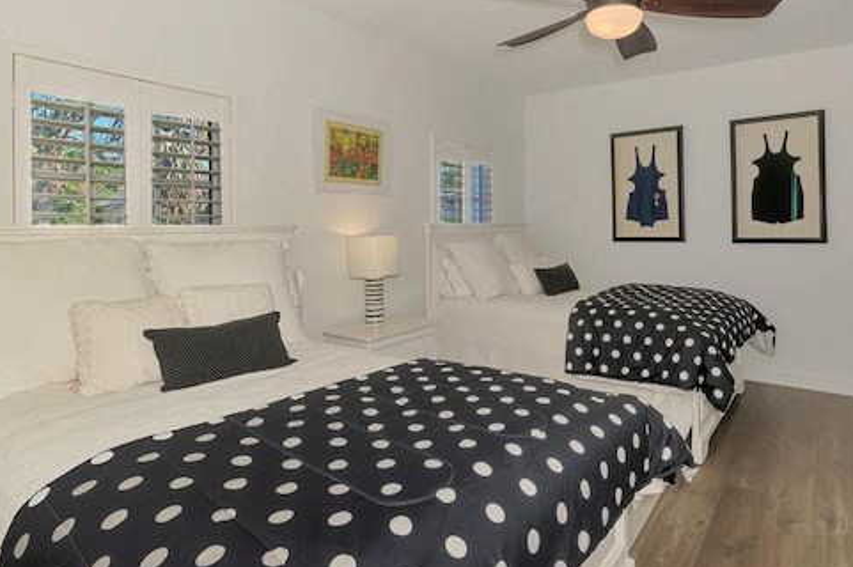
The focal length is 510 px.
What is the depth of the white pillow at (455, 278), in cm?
391.4
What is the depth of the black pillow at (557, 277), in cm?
395.7
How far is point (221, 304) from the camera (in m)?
2.061
